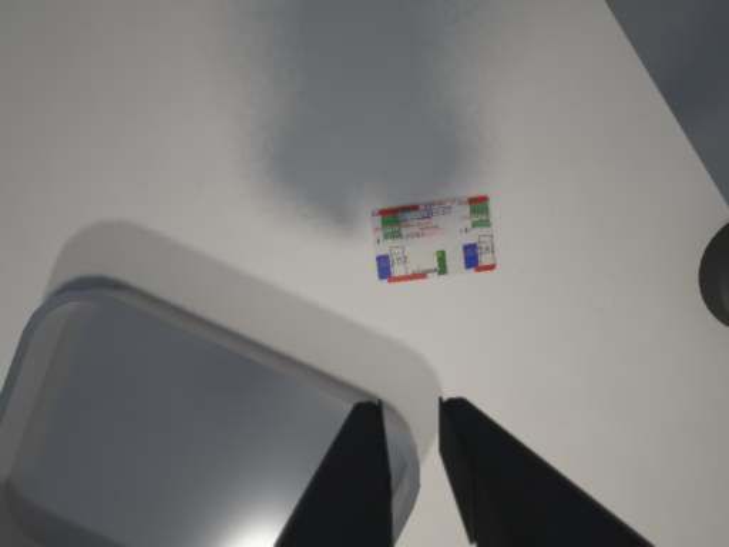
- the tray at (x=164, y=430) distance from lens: 29.8 centimetres
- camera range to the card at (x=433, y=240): 27.8 centimetres
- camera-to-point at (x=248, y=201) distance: 28.2 centimetres
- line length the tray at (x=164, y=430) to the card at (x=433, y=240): 25.4 centimetres
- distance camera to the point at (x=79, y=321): 29.3 centimetres
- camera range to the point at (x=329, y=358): 29.1 centimetres
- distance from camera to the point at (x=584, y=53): 26.3 centimetres
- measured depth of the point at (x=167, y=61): 27.5 centimetres
